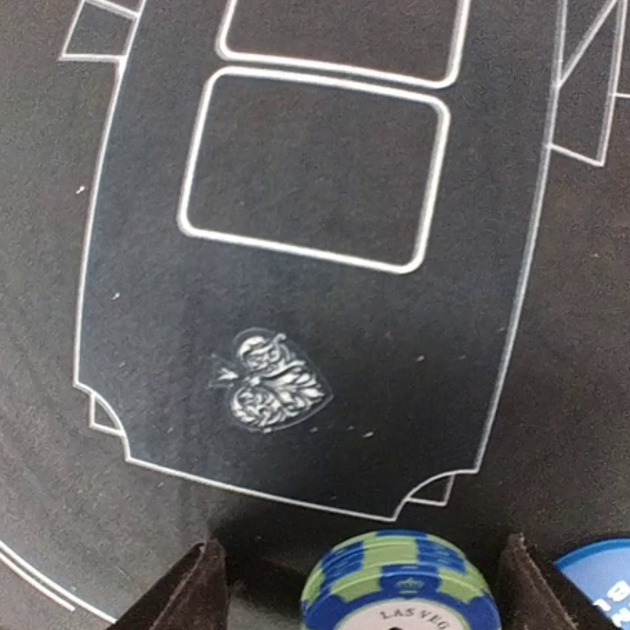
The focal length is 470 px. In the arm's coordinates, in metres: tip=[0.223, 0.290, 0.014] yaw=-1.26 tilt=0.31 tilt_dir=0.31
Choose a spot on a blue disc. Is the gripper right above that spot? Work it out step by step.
Blue disc: at (625, 574)
Going straight down, the gripper lands at: (363, 569)
Gap right in the picture ≈ 0.061 m
Gap up in the picture ≈ -0.005 m
Picture right, in the arm's axes = (cos(yaw), sin(yaw)) = (cos(-1.26), sin(-1.26)) = (0.306, -0.952)
Picture up, in the arm's axes = (-sin(yaw), cos(yaw)) = (0.952, 0.306)
Move = gap right × picture right + gap up × picture up = 0.061 × (0.306, -0.952) + (-0.005) × (0.952, 0.306) = (0.014, -0.060) m
New position = tip + move = (0.223, 0.290) + (0.014, -0.060) = (0.237, 0.230) m
Distance to move = √(0.014² + (-0.060)²) = 0.062 m
Lined up (within 0.02 m)? 0.062 ≥ 0.02, so no
